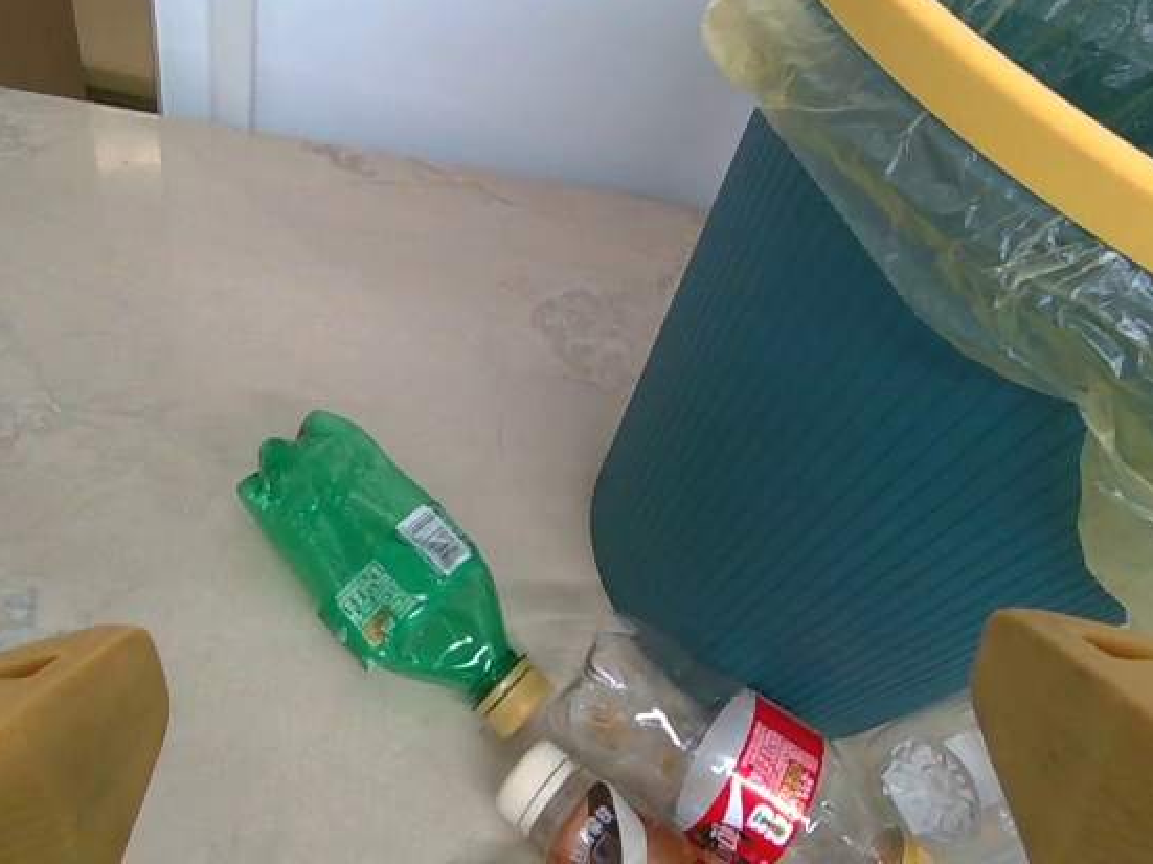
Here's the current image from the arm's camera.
Q1. Which direction of camera yaw, right or left, would take the green bottle at pixel (392,572) farther from the middle of the image?
A1. right

Q2. If the arm on the image's left takes whichever of the two is further left, which does it take, the green bottle at pixel (392,572) or the brown white-capped bottle at pixel (566,810)?
A2. the green bottle

